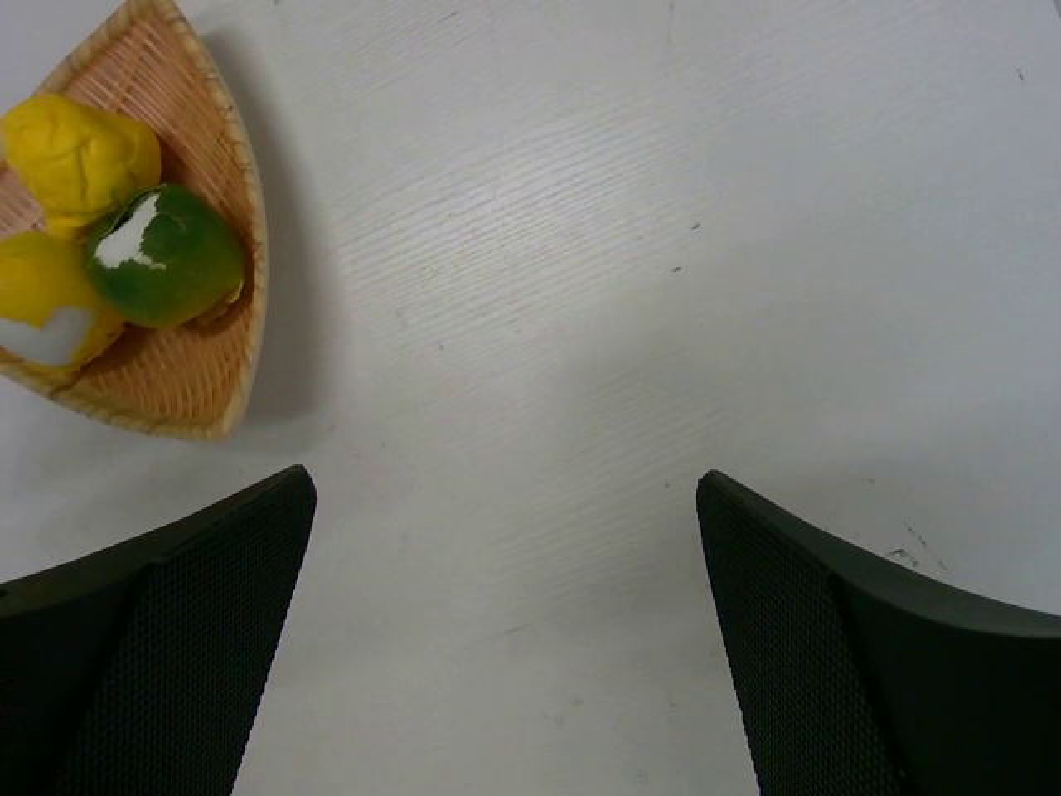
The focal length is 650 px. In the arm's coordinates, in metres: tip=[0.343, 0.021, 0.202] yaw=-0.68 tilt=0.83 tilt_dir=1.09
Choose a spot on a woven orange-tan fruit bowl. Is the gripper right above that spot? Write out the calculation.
Woven orange-tan fruit bowl: pixel (171, 382)
Going straight down, the gripper lands at: (593, 412)
Offset right in the image ≈ -0.222 m
Offset up in the image ≈ 0.012 m
Image right, in the arm's axes = (cos(yaw), sin(yaw)) = (cos(-0.68), sin(-0.68)) = (0.778, -0.629)
Image up, in the arm's axes = (-sin(yaw), cos(yaw)) = (0.629, 0.778)
Move = offset right × image right + offset up × image up = -0.222 × (0.778, -0.629) + 0.012 × (0.629, 0.778) = (-0.165, 0.149) m
Target = tip + move = (0.343, 0.021) + (-0.165, 0.149) = (0.178, 0.170) m
Distance to move = √((-0.165)² + 0.149²) = 0.222 m
Lined up (within 0.02 m)? 0.222 ≥ 0.02, so no
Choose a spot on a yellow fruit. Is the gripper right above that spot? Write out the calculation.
Yellow fruit: pixel (83, 158)
Going straight down, the gripper lands at: (593, 412)
Offset right in the image ≈ -0.234 m
Offset up in the image ≈ 0.119 m
Image right, in the arm's axes = (cos(yaw), sin(yaw)) = (cos(-0.68), sin(-0.68)) = (0.778, -0.629)
Image up, in the arm's axes = (-sin(yaw), cos(yaw)) = (0.629, 0.778)
Move = offset right × image right + offset up × image up = -0.234 × (0.778, -0.629) + 0.119 × (0.629, 0.778) = (-0.107, 0.240) m
Target = tip + move = (0.343, 0.021) + (-0.107, 0.240) = (0.236, 0.261) m
Distance to move = √((-0.107)² + 0.240²) = 0.263 m
Lined up (within 0.02 m)? 0.263 ≥ 0.02, so no
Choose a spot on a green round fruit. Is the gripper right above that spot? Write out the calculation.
Green round fruit: pixel (168, 257)
Going straight down, the gripper lands at: (593, 412)
Offset right in the image ≈ -0.185 m
Offset up in the image ≈ 0.071 m
Image right, in the arm's axes = (cos(yaw), sin(yaw)) = (cos(-0.68), sin(-0.68)) = (0.778, -0.629)
Image up, in the arm's axes = (-sin(yaw), cos(yaw)) = (0.629, 0.778)
Move = offset right × image right + offset up × image up = -0.185 × (0.778, -0.629) + 0.071 × (0.629, 0.778) = (-0.099, 0.172) m
Target = tip + move = (0.343, 0.021) + (-0.099, 0.172) = (0.244, 0.193) m
Distance to move = √((-0.099)² + 0.172²) = 0.198 m
Lined up (within 0.02 m)? 0.198 ≥ 0.02, so no
